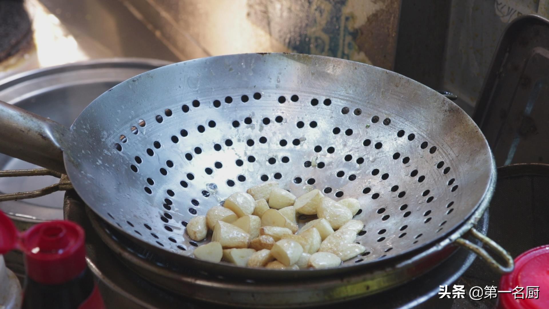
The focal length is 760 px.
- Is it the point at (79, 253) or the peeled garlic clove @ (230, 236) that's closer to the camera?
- the point at (79, 253)
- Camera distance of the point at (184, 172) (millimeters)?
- 535 mm
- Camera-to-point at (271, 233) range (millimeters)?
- 490 mm
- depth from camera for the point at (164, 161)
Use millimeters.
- 530 mm
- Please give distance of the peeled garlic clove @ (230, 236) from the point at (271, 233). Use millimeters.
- 27 mm
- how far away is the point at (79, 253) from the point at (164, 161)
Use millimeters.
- 161 mm
